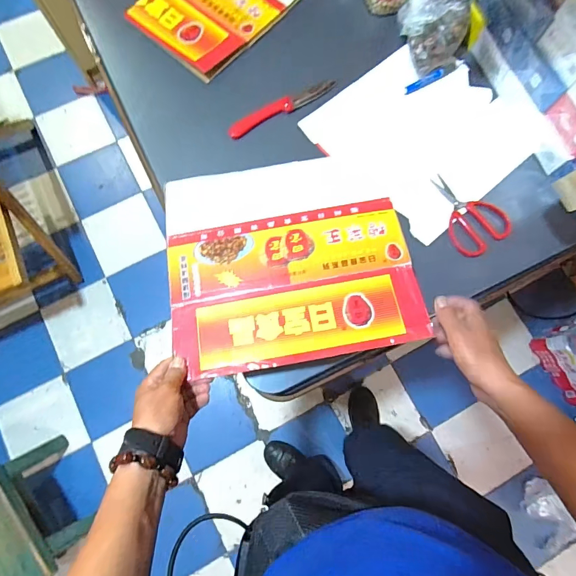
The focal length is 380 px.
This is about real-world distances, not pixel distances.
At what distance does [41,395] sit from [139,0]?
115.7 centimetres

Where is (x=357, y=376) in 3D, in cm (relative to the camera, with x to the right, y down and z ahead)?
(24.0, 30.5, 130.9)

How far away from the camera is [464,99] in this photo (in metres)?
0.661

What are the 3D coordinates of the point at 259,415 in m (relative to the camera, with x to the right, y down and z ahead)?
(-0.095, 0.422, 1.252)

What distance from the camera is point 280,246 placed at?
1.740 feet

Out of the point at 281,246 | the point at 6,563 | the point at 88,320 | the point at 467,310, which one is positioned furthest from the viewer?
the point at 88,320

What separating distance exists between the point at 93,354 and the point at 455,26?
4.266ft

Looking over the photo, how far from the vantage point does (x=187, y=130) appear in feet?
2.040

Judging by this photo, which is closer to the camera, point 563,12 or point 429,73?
point 563,12

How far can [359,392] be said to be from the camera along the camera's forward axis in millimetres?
1275

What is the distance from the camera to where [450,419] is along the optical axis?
123.7 cm

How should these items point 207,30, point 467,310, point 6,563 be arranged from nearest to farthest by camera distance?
point 467,310 < point 207,30 < point 6,563

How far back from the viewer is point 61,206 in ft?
4.644

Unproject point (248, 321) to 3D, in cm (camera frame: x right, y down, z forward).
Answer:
(-5.3, 4.5, 50.0)

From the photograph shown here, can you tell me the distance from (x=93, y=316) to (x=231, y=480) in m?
0.714

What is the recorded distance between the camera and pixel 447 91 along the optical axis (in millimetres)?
660

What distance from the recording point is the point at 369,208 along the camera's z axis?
0.548 metres

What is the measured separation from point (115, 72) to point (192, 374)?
532 mm

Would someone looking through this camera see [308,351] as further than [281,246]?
No

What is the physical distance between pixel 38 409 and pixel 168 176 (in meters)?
1.038

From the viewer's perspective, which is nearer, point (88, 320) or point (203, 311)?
point (203, 311)

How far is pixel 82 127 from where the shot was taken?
140.2cm

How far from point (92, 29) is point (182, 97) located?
21.8cm
